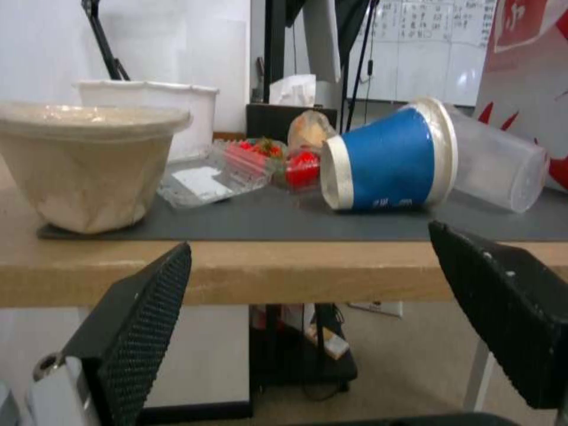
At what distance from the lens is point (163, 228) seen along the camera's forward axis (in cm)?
22.6

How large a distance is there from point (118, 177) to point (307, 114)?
0.399 m

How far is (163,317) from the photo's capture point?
9.3cm

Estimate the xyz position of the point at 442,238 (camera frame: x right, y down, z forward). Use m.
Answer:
(0.059, 0.006, 0.108)

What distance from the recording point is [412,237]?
0.233m

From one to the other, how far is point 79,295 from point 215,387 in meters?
0.896

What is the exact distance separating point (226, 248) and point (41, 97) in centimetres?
80.7

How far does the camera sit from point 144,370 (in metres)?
0.083

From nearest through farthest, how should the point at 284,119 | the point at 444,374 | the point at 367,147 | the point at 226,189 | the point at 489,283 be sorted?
the point at 489,283, the point at 367,147, the point at 226,189, the point at 284,119, the point at 444,374

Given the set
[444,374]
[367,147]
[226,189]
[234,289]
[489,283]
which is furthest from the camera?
[444,374]

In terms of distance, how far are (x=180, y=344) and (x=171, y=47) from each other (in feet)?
2.158

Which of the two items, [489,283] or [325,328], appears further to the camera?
[325,328]

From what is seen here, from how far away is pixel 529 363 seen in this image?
0.071m

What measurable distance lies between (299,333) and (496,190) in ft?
3.430

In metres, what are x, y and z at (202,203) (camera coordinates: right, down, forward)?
(-0.076, -0.010, 0.265)

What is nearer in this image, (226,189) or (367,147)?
(367,147)

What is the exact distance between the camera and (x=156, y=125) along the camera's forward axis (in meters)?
0.177

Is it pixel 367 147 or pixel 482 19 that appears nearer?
pixel 367 147

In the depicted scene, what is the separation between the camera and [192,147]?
44.9 cm

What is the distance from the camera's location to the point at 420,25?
251.0 cm

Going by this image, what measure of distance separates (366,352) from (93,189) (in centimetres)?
132.6

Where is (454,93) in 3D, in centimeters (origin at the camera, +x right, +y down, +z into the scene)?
(157.1, -86.9, 267.7)

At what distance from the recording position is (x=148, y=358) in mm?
84
